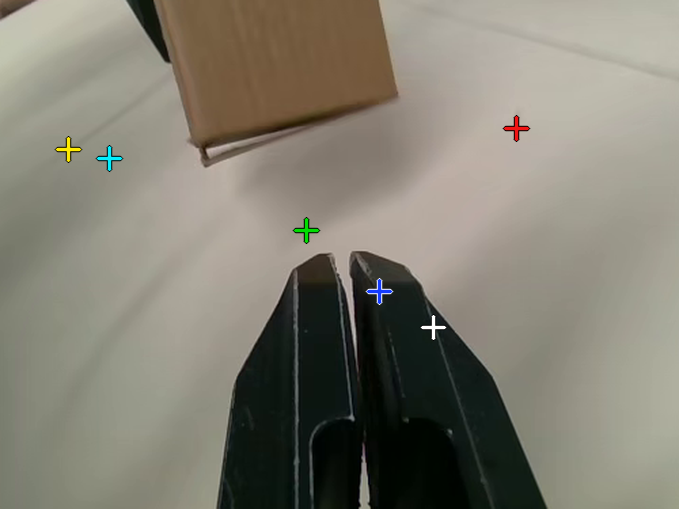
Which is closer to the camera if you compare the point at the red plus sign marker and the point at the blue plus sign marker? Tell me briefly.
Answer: The point at the blue plus sign marker is closer to the camera.
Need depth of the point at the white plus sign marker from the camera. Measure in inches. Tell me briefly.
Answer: 2.9 inches or so.
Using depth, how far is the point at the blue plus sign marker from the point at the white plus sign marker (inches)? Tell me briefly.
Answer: ~0.4 inches
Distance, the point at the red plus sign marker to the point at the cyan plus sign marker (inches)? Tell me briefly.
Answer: Roughly 10.1 inches in a straight line.
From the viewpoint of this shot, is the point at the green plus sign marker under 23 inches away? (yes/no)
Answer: Yes.
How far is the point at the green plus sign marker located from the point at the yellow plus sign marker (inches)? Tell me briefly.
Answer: ~8.7 inches
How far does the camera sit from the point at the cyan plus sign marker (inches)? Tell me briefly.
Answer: About 13.6 inches from the camera.
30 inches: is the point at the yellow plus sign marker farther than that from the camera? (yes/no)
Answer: No.
